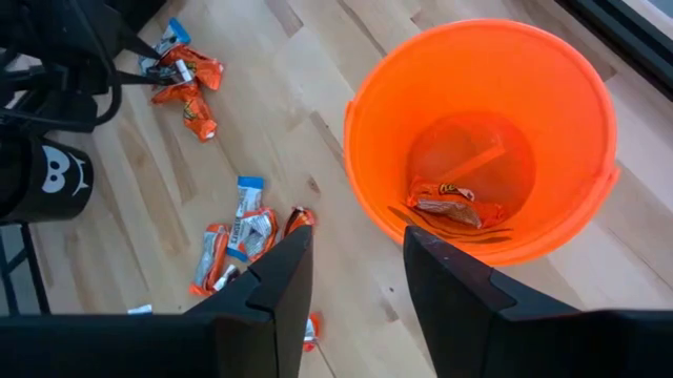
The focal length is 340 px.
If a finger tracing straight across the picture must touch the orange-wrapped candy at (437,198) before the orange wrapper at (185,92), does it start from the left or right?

right

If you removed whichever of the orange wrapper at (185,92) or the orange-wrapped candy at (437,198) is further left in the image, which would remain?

the orange-wrapped candy

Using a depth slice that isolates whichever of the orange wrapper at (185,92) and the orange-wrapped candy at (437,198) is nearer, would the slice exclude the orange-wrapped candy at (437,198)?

no

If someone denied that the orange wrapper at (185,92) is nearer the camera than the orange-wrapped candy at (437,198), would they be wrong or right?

right

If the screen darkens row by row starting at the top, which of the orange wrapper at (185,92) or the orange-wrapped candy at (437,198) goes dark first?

the orange wrapper

